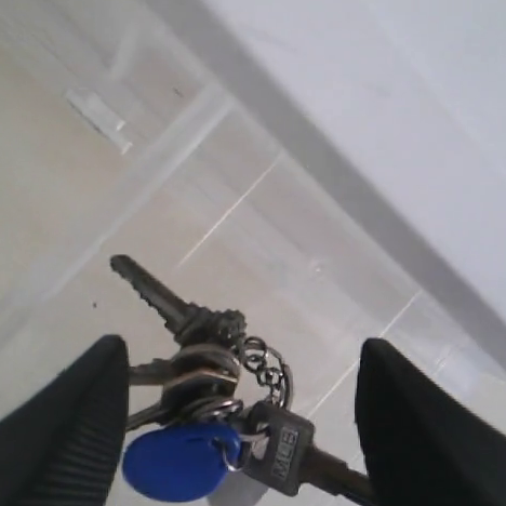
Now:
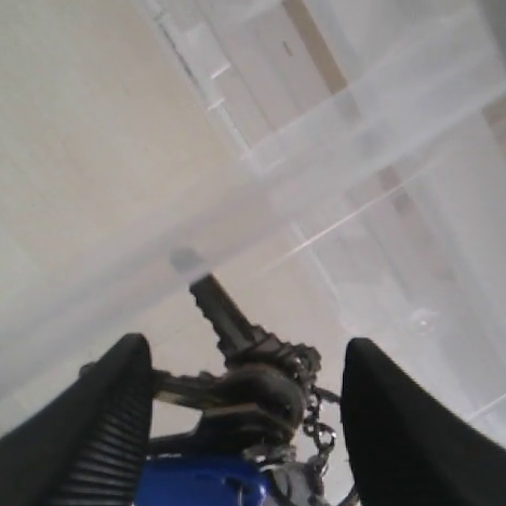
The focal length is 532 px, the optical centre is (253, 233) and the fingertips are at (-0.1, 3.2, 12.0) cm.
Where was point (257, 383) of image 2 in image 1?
[202, 351]
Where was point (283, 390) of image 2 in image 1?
[224, 351]
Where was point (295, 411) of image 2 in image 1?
[236, 366]
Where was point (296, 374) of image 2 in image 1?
[230, 335]
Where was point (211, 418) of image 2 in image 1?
[171, 389]
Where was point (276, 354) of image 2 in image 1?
[210, 322]
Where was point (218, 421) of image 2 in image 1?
[178, 389]
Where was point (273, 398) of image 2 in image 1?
[217, 360]
